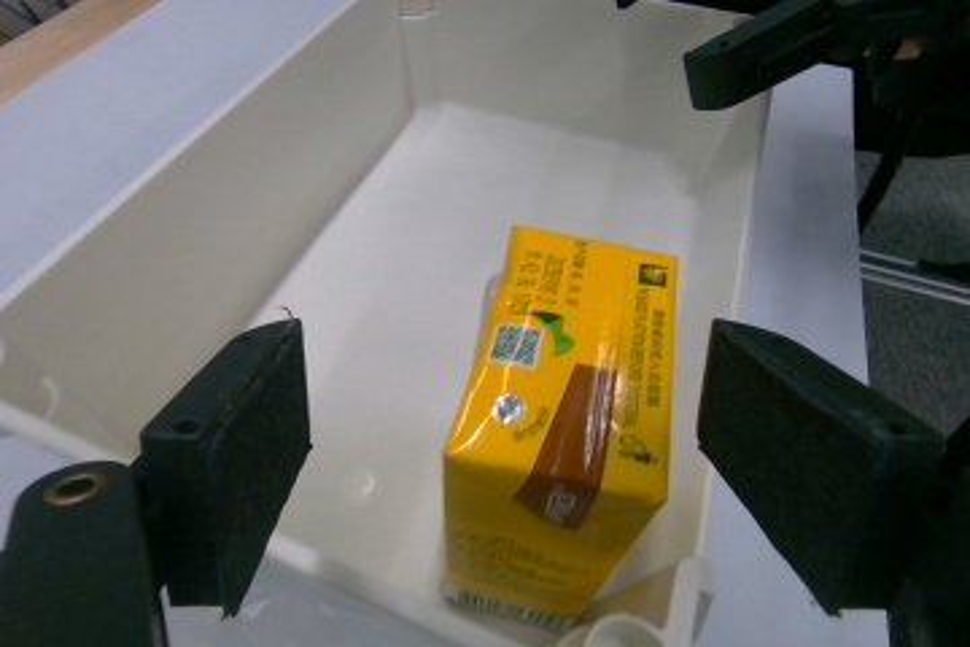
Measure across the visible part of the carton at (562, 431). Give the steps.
True span ≈ 3.9 cm
Opposite edges: (459, 414), (666, 450)
Apparent span = √((666 − 459)² + (450 − 414)²) = 210 px
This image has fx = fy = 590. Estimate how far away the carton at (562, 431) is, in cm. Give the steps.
Depth = focal length × true span ÷ apparent span = 590 × 3.9 ÷ 210 = 11.0 cm
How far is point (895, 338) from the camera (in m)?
1.102
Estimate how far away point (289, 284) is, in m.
0.271
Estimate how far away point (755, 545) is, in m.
0.197
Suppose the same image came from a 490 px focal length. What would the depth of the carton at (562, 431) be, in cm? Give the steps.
Depth = focal length × true span ÷ apparent span = 490 × 3.9 ÷ 210 = 9.1 cm
